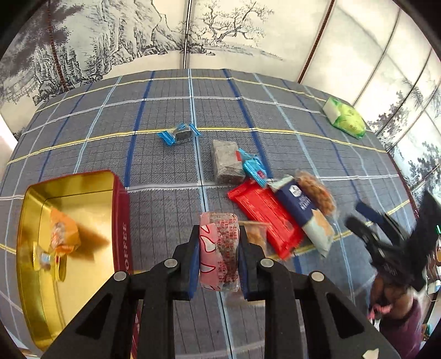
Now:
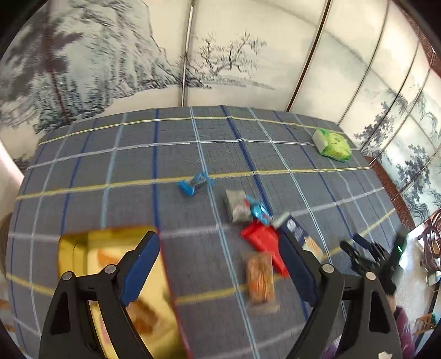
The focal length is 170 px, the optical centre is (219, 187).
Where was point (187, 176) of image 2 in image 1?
[173, 127]
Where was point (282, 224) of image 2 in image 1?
[284, 188]
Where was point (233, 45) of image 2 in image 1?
[238, 12]
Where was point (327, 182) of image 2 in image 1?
[340, 152]
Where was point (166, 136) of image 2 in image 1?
[157, 92]
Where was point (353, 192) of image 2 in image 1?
[368, 170]
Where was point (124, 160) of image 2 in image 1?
[109, 115]
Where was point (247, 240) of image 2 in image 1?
[235, 204]
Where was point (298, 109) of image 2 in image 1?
[310, 83]
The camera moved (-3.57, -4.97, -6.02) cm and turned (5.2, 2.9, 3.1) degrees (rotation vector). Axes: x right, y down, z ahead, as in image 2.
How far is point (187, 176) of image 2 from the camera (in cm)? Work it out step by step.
Same point in image 1: (173, 127)
Lens distortion: too large to triangulate
Estimated depth ≈ 33.5 cm
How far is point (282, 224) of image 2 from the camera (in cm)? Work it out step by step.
Same point in image 1: (284, 188)
Lens distortion: too large to triangulate
Estimated depth ≈ 27.7 cm
